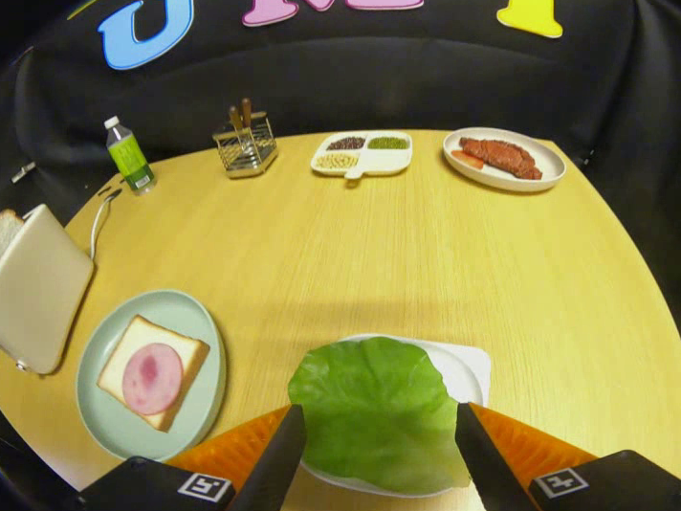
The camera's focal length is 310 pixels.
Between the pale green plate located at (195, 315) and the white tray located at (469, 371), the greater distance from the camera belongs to the pale green plate.
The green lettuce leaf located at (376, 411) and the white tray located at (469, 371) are 88 mm apart.
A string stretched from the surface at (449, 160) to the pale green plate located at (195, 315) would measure 402 mm.
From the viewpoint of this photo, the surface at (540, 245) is 300 mm away.
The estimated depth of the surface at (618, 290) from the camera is 234 mm.
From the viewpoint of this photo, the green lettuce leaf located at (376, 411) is 169 mm away.
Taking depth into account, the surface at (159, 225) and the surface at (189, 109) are 388 mm apart.
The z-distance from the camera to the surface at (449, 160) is 424 mm.
